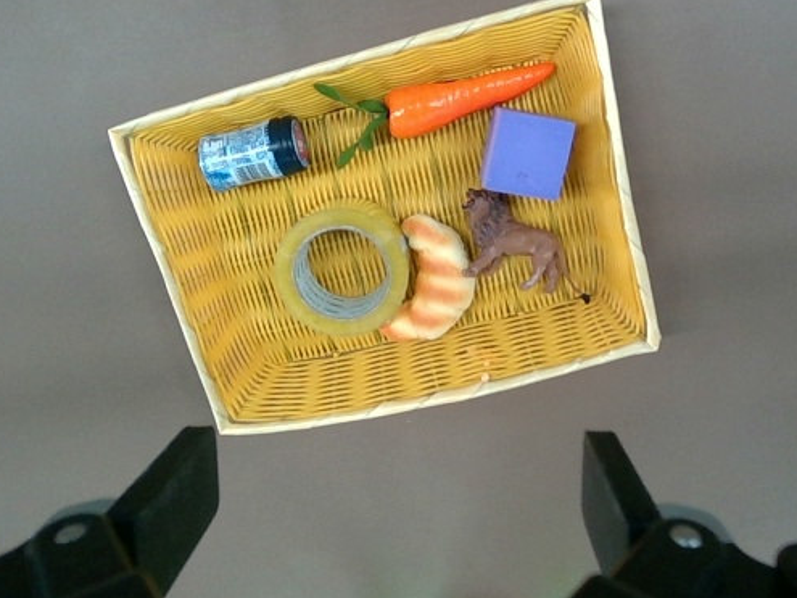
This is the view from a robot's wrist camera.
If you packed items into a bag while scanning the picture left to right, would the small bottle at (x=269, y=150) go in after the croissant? no
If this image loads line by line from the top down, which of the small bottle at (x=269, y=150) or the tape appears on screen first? the small bottle
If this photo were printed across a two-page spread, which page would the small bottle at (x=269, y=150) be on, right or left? left
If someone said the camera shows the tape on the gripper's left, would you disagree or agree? agree
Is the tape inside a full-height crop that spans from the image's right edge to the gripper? no
